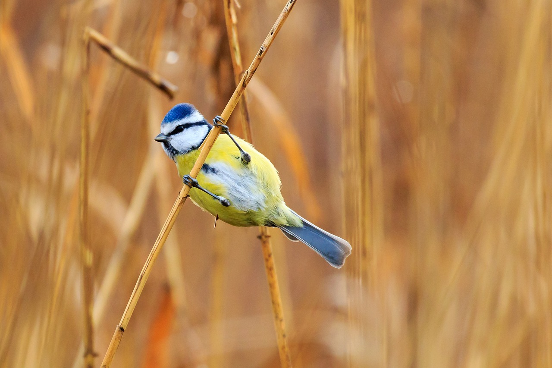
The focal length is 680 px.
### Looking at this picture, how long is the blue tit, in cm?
11.3 cm

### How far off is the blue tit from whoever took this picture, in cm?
33.3 cm

